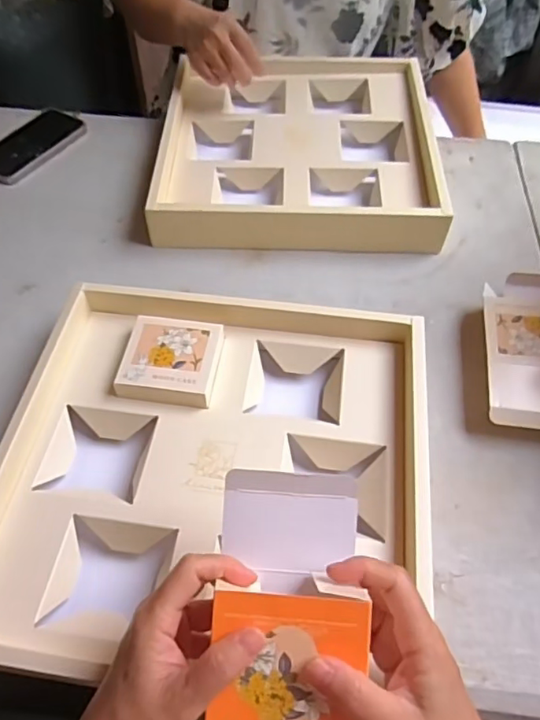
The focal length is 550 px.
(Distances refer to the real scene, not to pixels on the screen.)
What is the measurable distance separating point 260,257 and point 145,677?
0.500 m

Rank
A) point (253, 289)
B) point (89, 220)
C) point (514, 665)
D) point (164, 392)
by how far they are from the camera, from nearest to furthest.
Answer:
1. point (514, 665)
2. point (164, 392)
3. point (253, 289)
4. point (89, 220)

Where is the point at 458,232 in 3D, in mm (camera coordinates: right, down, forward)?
(237, -159, 711)

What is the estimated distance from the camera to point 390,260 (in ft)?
2.217

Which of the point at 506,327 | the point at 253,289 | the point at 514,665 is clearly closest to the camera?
the point at 514,665

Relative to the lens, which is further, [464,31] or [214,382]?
[464,31]

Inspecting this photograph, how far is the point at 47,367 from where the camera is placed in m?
0.491

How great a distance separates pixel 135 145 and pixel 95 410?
44.9 cm

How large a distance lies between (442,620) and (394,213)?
1.485ft

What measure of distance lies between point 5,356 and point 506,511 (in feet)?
1.681

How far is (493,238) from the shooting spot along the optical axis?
2.318 ft

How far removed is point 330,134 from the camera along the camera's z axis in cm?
76.7

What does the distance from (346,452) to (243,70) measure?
547mm

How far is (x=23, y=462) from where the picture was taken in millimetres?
444

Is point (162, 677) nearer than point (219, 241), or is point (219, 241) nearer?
point (162, 677)

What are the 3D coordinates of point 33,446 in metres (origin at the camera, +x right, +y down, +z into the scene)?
(-0.202, 0.074, 0.457)

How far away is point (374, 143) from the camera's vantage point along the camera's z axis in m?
0.805

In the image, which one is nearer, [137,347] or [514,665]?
[514,665]

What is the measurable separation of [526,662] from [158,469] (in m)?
0.319

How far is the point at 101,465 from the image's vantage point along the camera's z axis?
494 millimetres

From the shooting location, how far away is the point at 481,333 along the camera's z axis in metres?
0.558

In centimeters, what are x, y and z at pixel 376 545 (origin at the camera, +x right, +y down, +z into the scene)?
(8.3, 14.5, 42.0)

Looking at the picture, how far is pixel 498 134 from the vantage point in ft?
4.093
